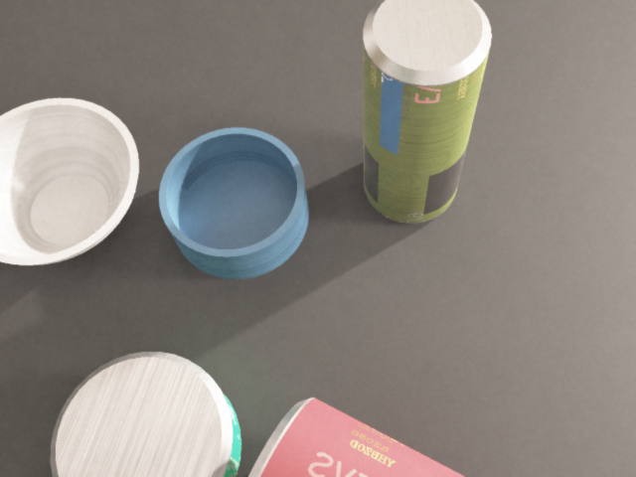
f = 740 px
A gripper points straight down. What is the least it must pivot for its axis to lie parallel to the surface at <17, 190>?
Approximately 37°.
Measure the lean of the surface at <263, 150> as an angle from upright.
Approximately 0°.
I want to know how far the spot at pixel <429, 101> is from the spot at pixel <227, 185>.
Approximately 15.9 centimetres.
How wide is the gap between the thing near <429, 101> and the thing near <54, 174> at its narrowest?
Approximately 11.9 centimetres.
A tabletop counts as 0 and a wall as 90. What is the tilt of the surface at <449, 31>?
Approximately 0°.
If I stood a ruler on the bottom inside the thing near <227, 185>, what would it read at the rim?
Approximately 2.8 centimetres.
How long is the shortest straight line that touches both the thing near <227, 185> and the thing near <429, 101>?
Approximately 3.3 centimetres.
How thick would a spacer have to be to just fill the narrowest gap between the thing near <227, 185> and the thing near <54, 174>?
Approximately 1.2 centimetres.
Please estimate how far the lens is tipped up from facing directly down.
Approximately 25°.
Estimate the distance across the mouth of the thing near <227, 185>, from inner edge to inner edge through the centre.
Approximately 7.0 centimetres.
